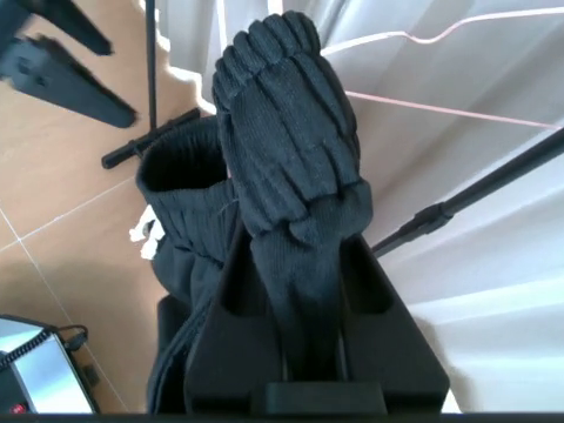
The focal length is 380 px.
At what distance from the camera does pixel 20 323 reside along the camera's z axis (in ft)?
2.67

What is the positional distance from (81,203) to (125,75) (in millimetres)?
580

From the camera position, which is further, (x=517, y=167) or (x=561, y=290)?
(x=561, y=290)

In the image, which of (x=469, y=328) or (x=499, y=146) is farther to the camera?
(x=469, y=328)

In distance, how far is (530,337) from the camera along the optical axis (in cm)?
90.1

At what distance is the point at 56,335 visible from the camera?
0.84 m

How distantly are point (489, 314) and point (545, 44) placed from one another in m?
0.65

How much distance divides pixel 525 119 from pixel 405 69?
249mm

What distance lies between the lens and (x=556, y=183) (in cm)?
65.9

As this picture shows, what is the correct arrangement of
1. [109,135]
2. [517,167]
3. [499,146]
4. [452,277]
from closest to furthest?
[517,167] < [499,146] < [452,277] < [109,135]

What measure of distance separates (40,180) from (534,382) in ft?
5.04

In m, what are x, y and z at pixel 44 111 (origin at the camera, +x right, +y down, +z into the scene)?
(-0.838, -0.354, 1.290)

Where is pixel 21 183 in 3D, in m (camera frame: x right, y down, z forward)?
(-0.836, -0.089, 1.172)

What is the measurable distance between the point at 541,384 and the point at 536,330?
0.19 metres

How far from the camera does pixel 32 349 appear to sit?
2.662ft

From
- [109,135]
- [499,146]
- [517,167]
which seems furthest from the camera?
[109,135]

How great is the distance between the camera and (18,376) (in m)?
0.79

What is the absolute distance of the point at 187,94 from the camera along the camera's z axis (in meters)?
1.50

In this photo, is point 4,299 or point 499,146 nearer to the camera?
point 499,146

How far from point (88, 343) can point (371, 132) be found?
3.201ft

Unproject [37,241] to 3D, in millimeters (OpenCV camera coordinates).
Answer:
(-751, 92, 1122)

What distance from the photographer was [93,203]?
48.01 inches

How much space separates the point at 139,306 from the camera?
114.4 centimetres
